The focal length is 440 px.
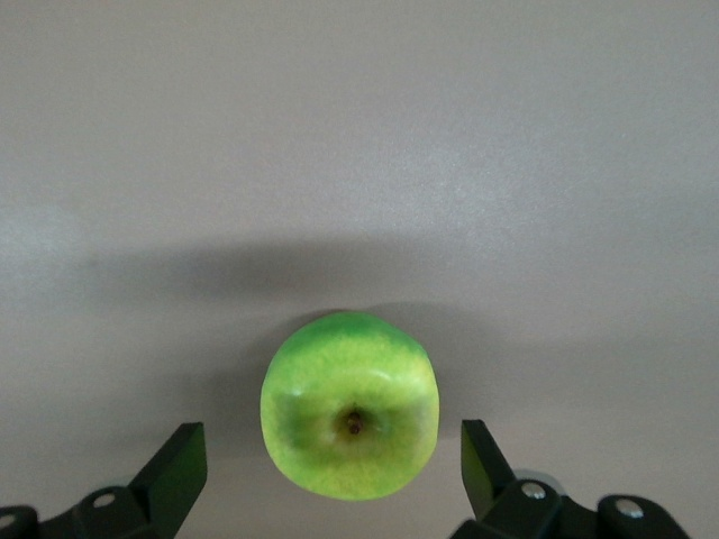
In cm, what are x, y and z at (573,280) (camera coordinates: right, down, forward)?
(11.1, 0.5, 22.6)

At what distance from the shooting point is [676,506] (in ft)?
0.779

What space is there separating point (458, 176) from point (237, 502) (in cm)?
21.4

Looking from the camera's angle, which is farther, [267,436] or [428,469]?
[428,469]

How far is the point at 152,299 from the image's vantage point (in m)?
0.230

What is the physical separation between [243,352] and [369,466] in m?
0.096

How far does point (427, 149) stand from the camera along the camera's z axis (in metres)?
0.221

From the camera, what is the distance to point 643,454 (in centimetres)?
23.5

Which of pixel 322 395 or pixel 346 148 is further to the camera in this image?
pixel 346 148

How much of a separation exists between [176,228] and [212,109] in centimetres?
6.4

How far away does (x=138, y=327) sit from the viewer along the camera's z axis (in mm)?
232

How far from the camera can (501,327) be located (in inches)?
9.03

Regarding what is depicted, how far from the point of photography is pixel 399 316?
0.753 ft

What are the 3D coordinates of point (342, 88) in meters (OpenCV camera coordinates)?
(-0.010, -0.093, 0.219)

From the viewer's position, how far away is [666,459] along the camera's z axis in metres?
0.235

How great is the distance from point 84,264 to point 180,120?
92 mm

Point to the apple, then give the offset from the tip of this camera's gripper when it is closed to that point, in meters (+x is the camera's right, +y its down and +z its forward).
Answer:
(349,387), offset (0.006, -0.014, 0.008)
